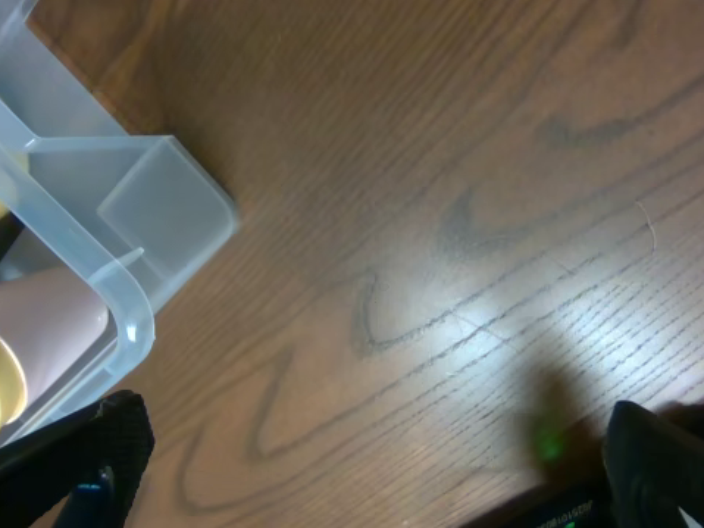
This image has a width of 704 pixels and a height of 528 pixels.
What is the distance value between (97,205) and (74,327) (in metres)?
0.079

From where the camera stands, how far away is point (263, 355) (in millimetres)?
332

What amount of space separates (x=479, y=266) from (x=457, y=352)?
0.060m

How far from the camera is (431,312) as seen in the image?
29.5 cm

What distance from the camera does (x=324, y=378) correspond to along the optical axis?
329 millimetres

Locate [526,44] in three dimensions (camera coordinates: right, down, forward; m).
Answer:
(0.087, -0.109, 0.232)

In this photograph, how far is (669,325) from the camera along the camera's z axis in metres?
0.267

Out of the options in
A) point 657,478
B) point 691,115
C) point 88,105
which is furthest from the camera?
point 88,105

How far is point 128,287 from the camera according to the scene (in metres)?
0.173

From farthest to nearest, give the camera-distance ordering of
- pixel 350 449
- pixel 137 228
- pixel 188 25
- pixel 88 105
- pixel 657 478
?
pixel 350 449, pixel 137 228, pixel 88 105, pixel 188 25, pixel 657 478

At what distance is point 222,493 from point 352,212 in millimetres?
263

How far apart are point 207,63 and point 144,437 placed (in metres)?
0.228

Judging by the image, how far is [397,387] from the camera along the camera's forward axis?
32.0cm

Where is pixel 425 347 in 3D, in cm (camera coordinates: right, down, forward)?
(4.7, 5.4, 30.5)

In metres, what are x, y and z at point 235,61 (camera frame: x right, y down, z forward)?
(-0.064, -0.112, 0.264)

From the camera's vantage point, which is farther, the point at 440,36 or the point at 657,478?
the point at 440,36

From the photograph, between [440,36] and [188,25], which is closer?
[440,36]

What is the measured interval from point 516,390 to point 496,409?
0.020 metres

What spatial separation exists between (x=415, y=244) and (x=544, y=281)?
0.078m

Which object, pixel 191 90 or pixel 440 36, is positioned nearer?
pixel 440 36

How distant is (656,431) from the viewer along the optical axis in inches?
3.01

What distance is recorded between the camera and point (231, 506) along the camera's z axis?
393 mm

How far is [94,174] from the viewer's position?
30.6cm
